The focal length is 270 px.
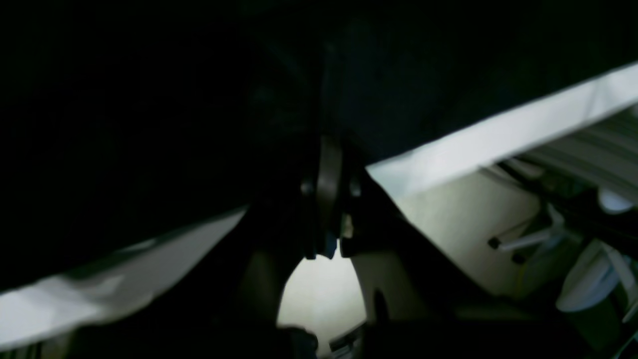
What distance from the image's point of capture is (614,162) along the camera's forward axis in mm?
266

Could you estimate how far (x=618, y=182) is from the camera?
265mm
